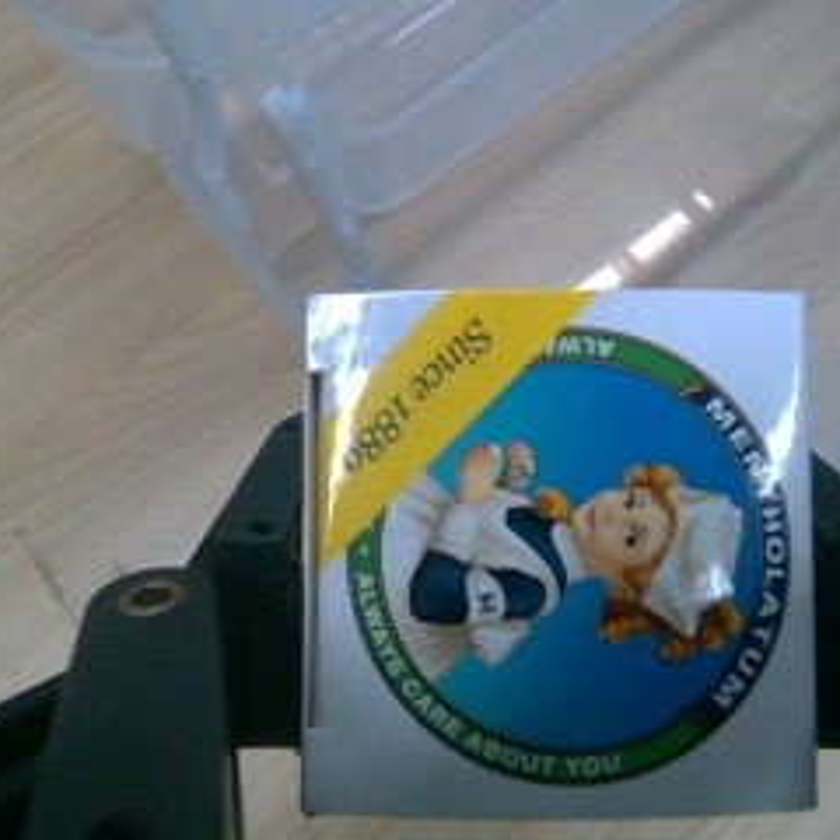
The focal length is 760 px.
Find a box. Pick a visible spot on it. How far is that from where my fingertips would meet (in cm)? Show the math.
Where the fingertips would meet: at (510, 463), depth: about 11.2 cm
Box: at (558, 533), depth: about 7.1 cm
Ahead = object depth - fingertip depth = 7.1 - 11.2 = -4.1 cm
Right of the fingertips: about 0.1 cm
Down from the fingertips: about 0.4 cm
Total distance = sqrt(ahead^2 + right^2 + down^2) = sqrt((-4.1)^2 + 0.1^2 + 0.4^2) = 4.1 cm
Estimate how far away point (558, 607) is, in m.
0.071
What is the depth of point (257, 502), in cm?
8.3
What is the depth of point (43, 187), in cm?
29.1
